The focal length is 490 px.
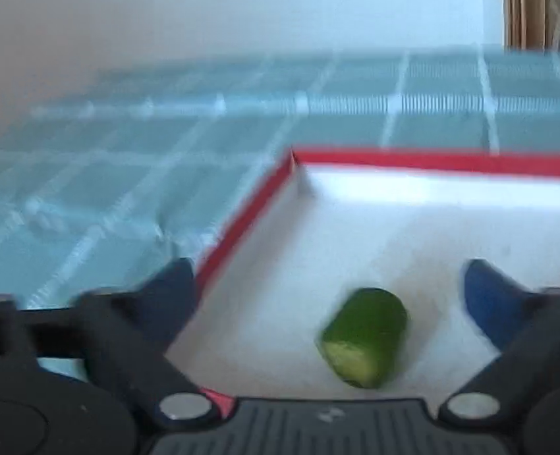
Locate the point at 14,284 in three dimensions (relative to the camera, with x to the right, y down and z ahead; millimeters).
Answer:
(-179, 44, 297)

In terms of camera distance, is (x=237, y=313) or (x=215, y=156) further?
(x=215, y=156)

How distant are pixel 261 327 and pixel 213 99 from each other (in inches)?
13.36

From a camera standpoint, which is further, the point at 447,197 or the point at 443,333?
the point at 447,197

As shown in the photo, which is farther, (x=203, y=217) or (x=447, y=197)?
(x=203, y=217)

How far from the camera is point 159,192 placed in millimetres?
367

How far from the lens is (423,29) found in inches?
30.44

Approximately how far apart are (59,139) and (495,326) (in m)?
0.500

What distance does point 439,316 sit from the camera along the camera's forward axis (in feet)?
0.730

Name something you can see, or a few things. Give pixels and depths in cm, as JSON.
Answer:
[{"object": "checked bench", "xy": [14, 191], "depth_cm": 40.8}, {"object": "green cucumber chunk", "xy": [365, 337], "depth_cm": 18.7}]

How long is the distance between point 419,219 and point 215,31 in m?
0.642

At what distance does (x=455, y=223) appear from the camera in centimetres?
27.3

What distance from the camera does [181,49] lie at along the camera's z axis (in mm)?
816

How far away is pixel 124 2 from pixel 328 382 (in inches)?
30.84

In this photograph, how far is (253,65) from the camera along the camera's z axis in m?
0.606

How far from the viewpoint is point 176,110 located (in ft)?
1.665

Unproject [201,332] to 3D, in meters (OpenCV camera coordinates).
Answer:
(-0.039, 0.053, 0.240)

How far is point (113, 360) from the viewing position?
0.253 feet
